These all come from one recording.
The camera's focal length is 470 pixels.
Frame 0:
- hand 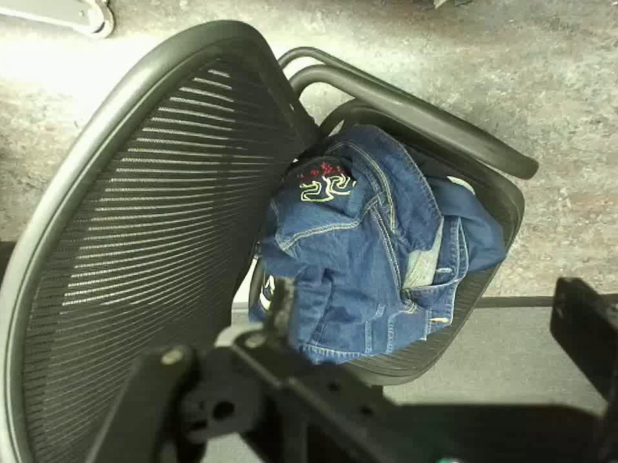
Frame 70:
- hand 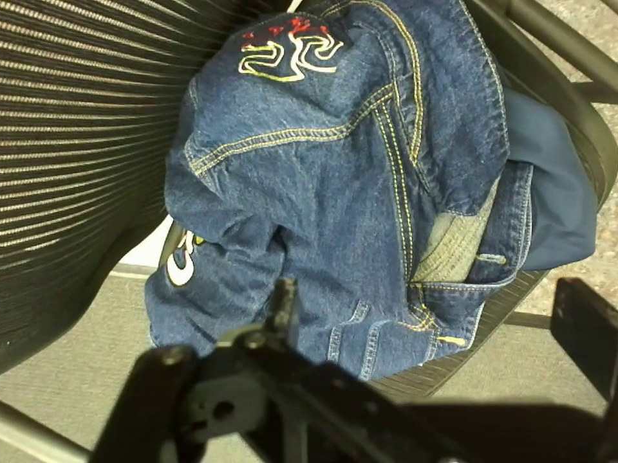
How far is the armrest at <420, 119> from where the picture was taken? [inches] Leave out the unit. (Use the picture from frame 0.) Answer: 24.1
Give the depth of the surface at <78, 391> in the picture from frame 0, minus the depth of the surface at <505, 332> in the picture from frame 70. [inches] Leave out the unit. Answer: -20.4
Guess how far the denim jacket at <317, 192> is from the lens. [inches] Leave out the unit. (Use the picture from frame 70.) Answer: 14.1
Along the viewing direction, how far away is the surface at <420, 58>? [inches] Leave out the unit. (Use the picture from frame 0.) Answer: 46.8
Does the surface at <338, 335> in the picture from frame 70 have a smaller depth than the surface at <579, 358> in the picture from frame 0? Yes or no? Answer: No.
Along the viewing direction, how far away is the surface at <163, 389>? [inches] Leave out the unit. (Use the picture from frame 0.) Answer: 3.9
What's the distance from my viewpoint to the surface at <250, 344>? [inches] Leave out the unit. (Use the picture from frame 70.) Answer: 4.5
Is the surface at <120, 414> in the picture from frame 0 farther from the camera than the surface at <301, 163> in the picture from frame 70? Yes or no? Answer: No.
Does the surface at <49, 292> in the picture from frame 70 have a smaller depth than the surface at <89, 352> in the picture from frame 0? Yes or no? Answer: Yes.
